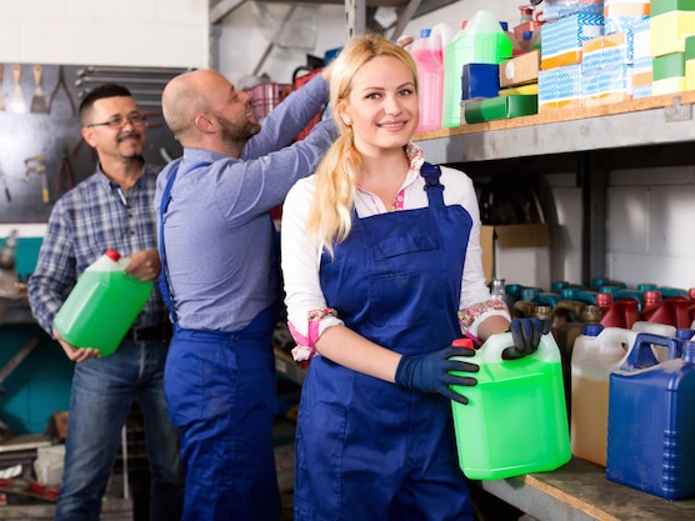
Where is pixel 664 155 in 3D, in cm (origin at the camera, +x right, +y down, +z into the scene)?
(94, -31, 291)

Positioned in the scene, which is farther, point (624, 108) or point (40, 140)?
point (40, 140)

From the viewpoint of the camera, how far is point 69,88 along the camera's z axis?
4.92 metres

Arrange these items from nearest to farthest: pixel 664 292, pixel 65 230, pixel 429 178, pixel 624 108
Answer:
pixel 624 108
pixel 429 178
pixel 664 292
pixel 65 230

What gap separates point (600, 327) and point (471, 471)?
435 mm

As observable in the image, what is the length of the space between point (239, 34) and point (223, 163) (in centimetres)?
244

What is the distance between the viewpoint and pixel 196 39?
506 centimetres

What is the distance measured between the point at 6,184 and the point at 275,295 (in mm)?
2454

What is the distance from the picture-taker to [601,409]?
6.89 ft

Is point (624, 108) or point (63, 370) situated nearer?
point (624, 108)

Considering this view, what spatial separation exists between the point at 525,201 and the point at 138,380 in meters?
1.54

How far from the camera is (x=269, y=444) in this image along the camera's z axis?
9.71 ft

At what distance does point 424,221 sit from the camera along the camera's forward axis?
2208mm

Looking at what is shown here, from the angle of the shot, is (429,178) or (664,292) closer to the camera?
(429,178)

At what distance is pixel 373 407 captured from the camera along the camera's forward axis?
219 centimetres

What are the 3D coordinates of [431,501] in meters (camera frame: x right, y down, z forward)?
(0.19, 0.54, 2.21)

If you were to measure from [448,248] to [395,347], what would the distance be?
0.84ft

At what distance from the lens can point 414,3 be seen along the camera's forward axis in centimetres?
348

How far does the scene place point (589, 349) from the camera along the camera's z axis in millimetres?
2148

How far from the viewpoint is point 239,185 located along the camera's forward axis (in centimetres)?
278

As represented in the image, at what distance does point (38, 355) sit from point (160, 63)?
1.62m

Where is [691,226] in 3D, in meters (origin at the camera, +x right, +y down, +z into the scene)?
(1.00, -0.10, 2.83)

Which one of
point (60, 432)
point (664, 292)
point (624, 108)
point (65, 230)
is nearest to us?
point (624, 108)
